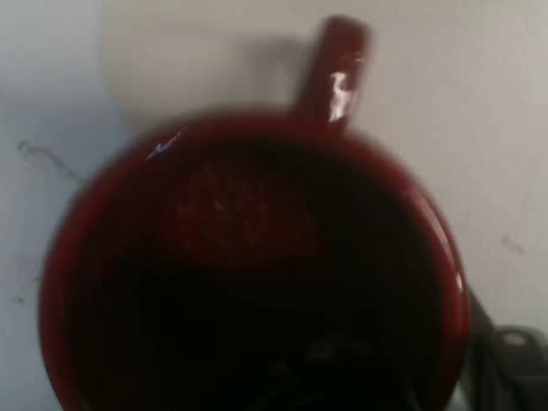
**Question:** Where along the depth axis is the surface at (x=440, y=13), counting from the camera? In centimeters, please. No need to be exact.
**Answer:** The surface at (x=440, y=13) sits about 25 centimeters away.

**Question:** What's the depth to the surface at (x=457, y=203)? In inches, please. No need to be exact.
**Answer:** It's roughly 10 inches from the lens.

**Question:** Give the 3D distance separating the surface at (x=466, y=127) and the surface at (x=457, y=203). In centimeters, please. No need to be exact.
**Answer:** Estimated: 3 centimeters.

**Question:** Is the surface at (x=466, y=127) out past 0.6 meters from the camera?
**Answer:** No.

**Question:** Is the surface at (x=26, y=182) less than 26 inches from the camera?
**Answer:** Yes.

